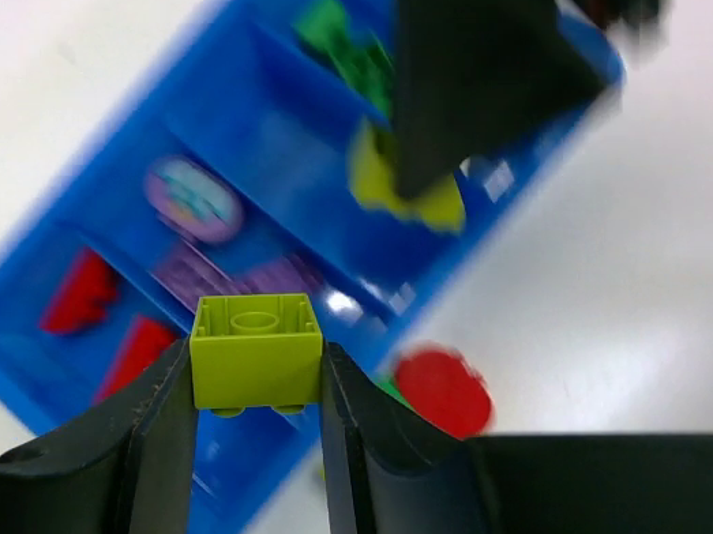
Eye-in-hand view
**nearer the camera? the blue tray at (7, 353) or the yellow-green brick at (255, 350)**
the yellow-green brick

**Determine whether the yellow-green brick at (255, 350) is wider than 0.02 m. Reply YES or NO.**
YES

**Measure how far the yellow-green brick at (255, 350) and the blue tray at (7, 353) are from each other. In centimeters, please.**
24.2 cm

